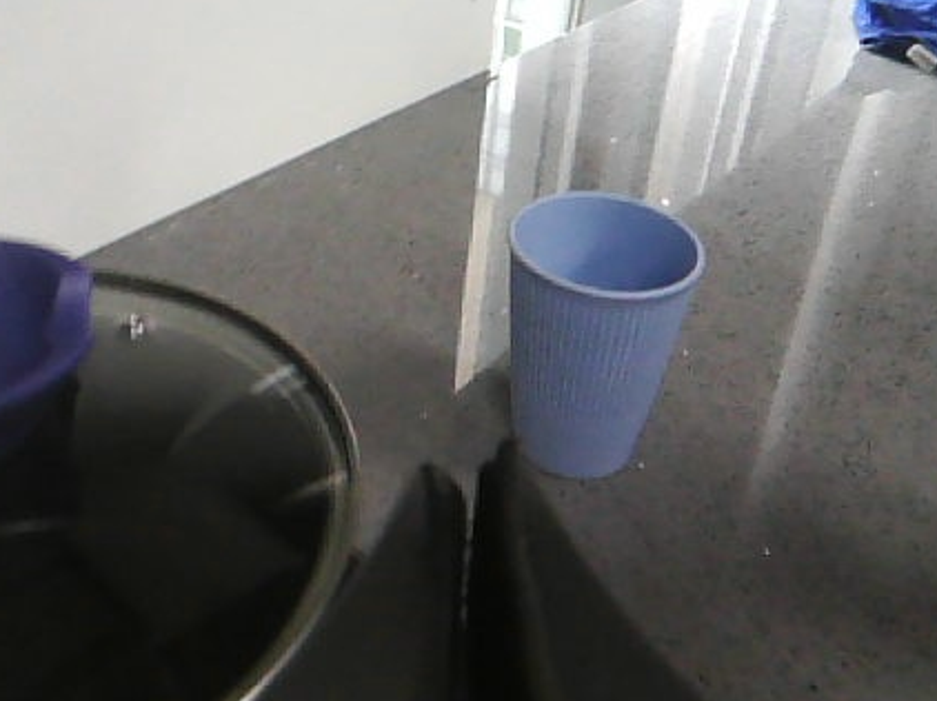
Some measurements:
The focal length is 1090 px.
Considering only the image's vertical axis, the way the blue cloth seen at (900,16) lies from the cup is up.
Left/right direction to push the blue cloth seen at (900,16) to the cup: left.
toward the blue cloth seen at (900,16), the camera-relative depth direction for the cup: farther
